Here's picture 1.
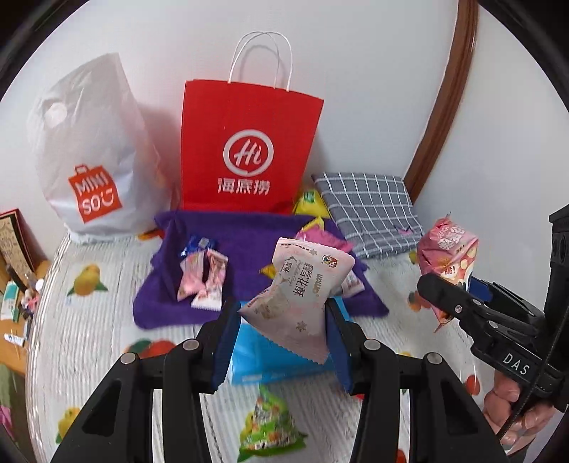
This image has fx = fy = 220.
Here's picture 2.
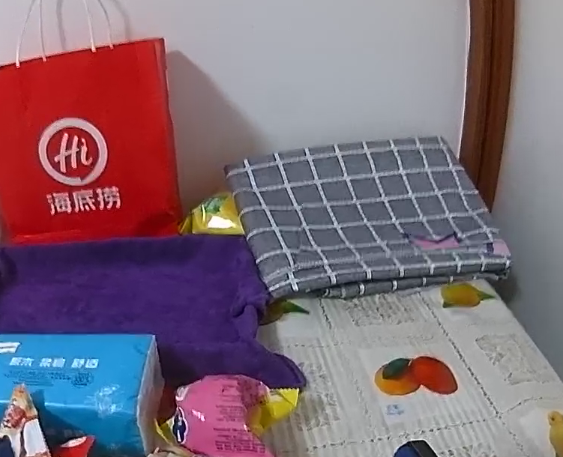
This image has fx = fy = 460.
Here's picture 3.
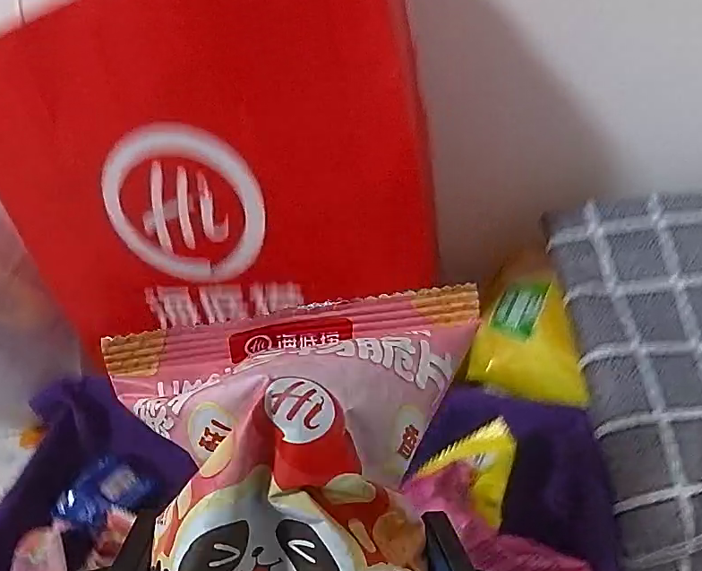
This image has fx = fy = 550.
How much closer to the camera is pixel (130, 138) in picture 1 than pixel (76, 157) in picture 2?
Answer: 27 centimetres.
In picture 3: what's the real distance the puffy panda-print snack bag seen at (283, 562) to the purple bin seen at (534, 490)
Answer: 20 centimetres.
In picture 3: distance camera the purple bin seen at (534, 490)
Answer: 25 centimetres.
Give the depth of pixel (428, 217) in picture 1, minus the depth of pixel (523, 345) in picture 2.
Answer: 18 centimetres.
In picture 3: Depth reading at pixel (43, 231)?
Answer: 27 centimetres.
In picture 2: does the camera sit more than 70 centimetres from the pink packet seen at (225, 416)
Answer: No.
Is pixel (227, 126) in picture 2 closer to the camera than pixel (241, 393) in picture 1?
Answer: No.
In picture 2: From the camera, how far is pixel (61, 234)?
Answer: 54 centimetres.
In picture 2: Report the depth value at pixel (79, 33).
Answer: 54 centimetres.
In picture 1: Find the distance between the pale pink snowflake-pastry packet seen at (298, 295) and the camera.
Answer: 12 centimetres.
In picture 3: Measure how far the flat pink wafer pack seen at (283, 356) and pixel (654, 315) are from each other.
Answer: 25 centimetres.
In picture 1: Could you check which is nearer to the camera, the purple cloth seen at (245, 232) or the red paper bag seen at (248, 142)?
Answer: The red paper bag.
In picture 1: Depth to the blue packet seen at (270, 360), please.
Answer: 20 centimetres.
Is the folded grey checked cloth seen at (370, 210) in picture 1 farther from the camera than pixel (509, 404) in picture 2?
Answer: Yes.
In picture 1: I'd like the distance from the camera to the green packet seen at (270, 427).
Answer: 16 centimetres.
